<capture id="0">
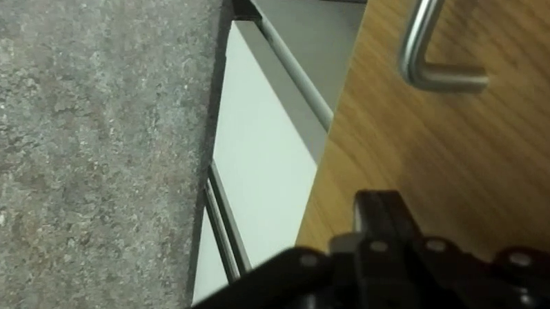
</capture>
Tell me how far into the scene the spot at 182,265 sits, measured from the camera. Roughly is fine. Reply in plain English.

132 centimetres, roughly.

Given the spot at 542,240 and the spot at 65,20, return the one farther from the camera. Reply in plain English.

That would be the spot at 65,20.

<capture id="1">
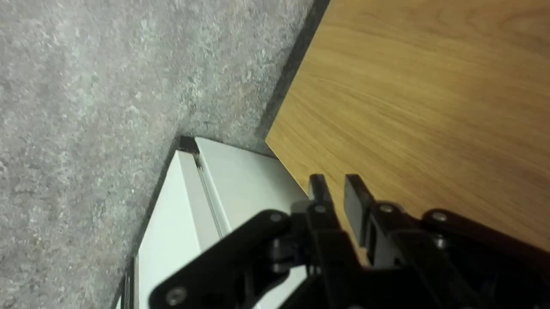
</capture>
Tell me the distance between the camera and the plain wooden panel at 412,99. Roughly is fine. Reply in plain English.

43 centimetres or so.

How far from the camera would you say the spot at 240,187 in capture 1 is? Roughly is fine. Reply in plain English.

That's 64 centimetres.

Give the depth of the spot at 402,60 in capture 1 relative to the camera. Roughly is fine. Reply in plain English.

I'd estimate 46 centimetres.

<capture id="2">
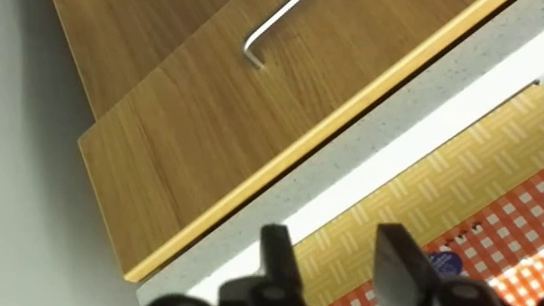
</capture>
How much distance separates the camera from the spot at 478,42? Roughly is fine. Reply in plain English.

Roughly 38 centimetres.

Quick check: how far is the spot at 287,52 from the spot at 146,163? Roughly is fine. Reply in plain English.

Best guess: 14 centimetres.

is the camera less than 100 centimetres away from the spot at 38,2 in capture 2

Yes

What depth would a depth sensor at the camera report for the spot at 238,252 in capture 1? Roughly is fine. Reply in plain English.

Estimated at 10 centimetres.

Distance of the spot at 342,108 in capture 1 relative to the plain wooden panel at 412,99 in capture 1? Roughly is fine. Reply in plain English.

Approximately 14 centimetres.

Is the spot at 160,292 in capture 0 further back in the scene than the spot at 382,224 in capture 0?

Yes

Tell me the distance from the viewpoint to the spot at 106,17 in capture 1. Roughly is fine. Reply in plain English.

Around 65 centimetres.

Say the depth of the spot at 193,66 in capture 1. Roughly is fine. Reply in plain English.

Its depth is about 75 centimetres.

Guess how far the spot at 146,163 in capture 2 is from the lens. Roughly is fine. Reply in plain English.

The spot at 146,163 in capture 2 sits about 48 centimetres away.

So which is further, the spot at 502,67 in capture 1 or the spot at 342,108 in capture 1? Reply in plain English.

My answer is the spot at 342,108 in capture 1.

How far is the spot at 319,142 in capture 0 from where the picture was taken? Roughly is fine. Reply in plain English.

57 centimetres or so.

